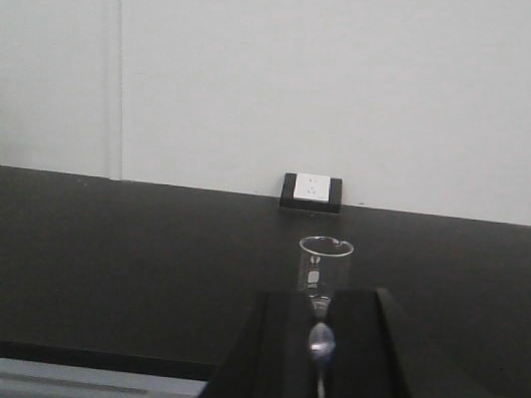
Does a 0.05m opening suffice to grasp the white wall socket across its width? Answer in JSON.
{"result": false}
